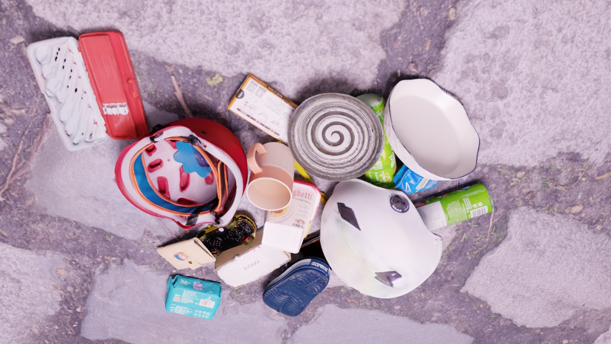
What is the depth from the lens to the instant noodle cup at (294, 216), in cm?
88.4
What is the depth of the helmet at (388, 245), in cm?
87.3
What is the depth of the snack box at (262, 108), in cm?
83.3
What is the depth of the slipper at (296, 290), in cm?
101.7
